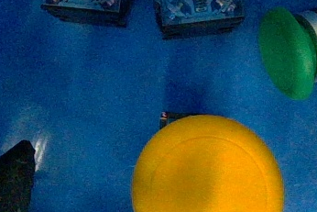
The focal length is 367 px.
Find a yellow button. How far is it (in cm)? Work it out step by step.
Position in the image: (208, 191)
Edges: (132, 193), (283, 193)
Size in pixels = 283 - 132 = 151 px
Real size ≈ 3.7 cm
Distance = focal length · real size / size in pixels = 367 · 3.7 / 151 = 9.0 cm
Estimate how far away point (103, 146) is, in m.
0.164
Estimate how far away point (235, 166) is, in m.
0.089
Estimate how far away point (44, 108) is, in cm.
16.8
